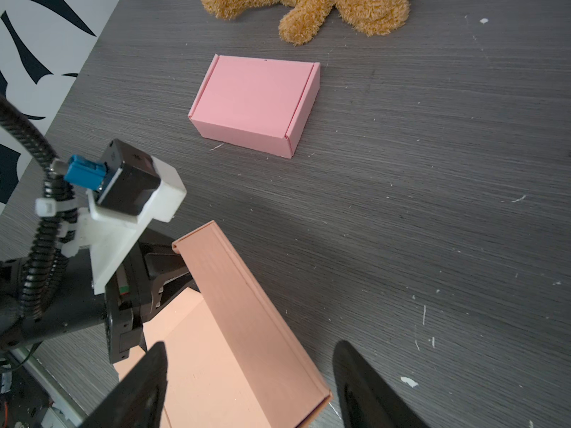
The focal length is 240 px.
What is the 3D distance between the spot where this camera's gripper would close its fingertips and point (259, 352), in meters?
0.065

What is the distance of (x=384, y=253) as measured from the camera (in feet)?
0.874

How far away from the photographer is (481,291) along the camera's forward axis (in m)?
0.243

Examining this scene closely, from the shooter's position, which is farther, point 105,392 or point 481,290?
point 105,392

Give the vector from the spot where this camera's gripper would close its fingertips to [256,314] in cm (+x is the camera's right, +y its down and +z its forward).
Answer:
(-0.7, 1.4, 7.1)

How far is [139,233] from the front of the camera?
0.144 meters

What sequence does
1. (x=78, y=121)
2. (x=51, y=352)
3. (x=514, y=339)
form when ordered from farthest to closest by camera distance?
1. (x=78, y=121)
2. (x=51, y=352)
3. (x=514, y=339)

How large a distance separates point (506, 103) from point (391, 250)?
0.622 ft

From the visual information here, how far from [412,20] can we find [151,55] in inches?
17.48

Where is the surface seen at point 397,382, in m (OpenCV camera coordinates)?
(0.099, 0.143, 0.233)

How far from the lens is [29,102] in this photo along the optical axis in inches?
18.13

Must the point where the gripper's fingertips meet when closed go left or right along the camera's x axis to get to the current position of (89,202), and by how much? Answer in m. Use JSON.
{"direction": "left", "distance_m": 0.097}

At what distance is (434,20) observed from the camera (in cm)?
33.6

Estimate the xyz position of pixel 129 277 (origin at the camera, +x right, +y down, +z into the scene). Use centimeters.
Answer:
(-11.3, 4.3, 15.9)

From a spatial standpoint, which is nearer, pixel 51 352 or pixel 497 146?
pixel 497 146

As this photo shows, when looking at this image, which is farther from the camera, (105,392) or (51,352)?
(51,352)

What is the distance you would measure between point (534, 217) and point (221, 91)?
357 millimetres

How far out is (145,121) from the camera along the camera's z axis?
39.5cm

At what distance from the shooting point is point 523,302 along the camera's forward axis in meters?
0.237

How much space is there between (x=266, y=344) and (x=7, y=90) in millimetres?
708

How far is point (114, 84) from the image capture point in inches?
17.39

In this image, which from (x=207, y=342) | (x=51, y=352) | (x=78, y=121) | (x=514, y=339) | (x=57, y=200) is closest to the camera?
(x=57, y=200)

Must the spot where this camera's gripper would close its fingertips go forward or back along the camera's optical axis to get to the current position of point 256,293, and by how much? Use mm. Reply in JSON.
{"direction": "forward", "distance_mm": 80}

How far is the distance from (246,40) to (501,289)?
44.9 centimetres

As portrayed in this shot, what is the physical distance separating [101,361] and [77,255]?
223 mm

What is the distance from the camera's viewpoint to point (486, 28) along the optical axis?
0.319 m

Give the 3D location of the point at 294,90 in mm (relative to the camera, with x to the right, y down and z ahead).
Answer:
(9, -141, 297)
